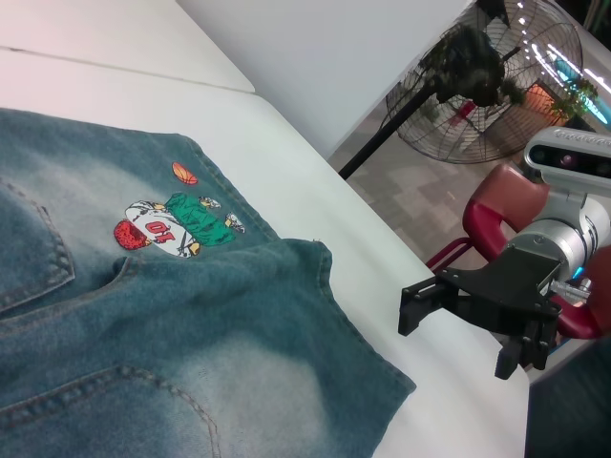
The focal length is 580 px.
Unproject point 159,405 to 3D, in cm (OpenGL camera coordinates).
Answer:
(-7.3, -9.1, -30.8)

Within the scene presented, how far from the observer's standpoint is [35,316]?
0.276m

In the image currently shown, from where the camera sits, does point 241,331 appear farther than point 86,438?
Yes

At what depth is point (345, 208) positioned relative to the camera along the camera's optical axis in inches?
30.73

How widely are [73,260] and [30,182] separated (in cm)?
6.9

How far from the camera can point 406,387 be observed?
0.506 m

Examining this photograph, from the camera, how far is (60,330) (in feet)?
0.918

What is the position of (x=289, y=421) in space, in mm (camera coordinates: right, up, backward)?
(-6, -122, -374)

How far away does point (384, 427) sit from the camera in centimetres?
44.4

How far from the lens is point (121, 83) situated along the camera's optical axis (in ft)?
1.899

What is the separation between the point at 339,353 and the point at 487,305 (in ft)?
0.402

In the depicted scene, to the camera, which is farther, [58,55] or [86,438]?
[58,55]

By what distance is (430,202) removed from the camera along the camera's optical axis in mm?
3449

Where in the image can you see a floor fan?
[487, 77]

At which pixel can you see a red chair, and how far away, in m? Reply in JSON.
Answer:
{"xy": [506, 205], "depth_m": 1.553}

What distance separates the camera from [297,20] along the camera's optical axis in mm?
907

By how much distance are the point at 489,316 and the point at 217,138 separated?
352mm

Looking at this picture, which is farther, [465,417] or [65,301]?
[465,417]

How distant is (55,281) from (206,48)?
2.086 feet
